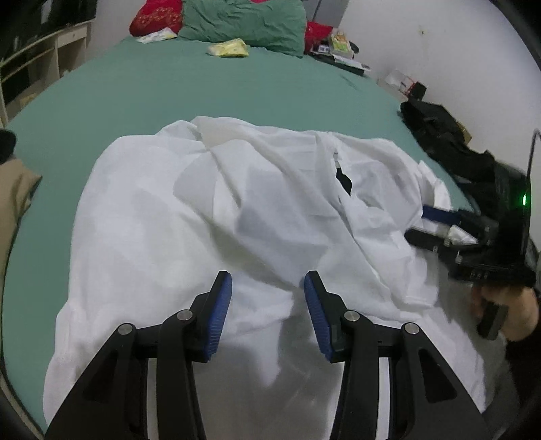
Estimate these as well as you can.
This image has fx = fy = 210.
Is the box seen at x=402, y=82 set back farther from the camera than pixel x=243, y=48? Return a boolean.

true

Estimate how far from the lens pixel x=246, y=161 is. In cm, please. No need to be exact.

14

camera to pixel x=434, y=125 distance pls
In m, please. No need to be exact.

0.41

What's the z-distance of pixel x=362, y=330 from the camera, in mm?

64

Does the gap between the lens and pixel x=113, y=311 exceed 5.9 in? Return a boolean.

false

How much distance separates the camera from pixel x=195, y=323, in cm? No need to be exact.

7

